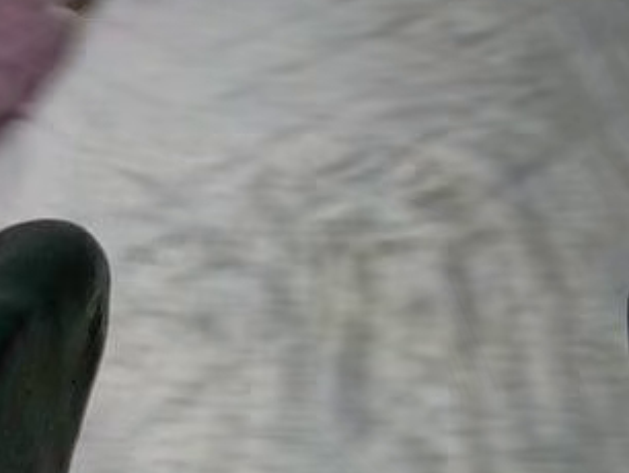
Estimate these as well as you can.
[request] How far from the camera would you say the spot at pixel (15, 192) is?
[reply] roughly 70.5 centimetres
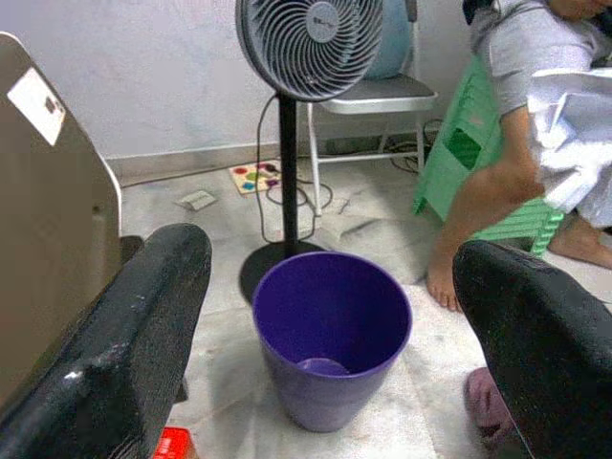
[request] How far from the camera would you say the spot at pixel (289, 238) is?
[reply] roughly 101.0 centimetres
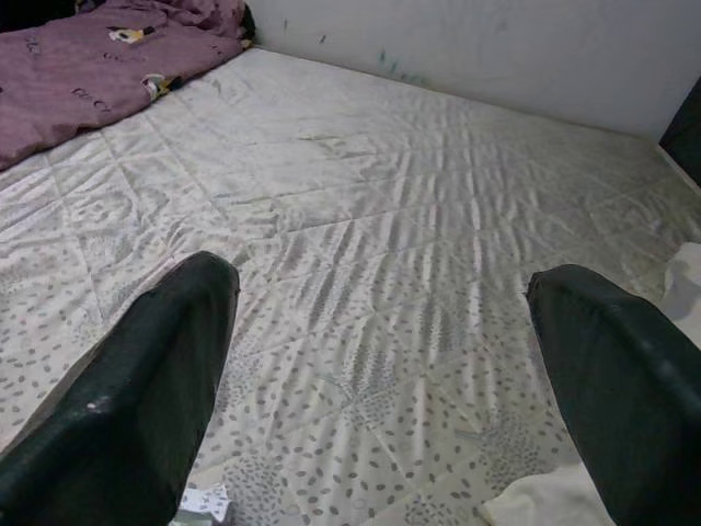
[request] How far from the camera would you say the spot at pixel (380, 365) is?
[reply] roughly 50.4 centimetres
